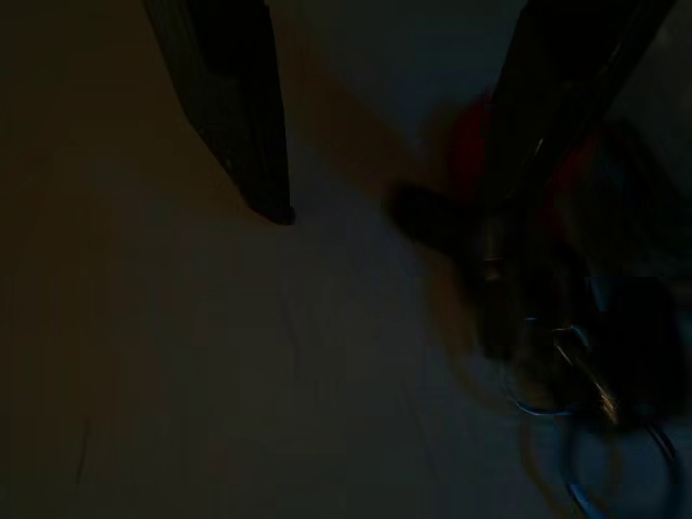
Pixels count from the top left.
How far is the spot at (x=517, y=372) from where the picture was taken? 0.092 m
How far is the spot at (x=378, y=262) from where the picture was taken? 0.099 m
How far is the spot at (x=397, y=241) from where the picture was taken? 0.100 m
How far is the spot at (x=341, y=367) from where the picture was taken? 0.095 m
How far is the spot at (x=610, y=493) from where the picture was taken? 0.084 m
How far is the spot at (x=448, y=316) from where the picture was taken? 0.096 m
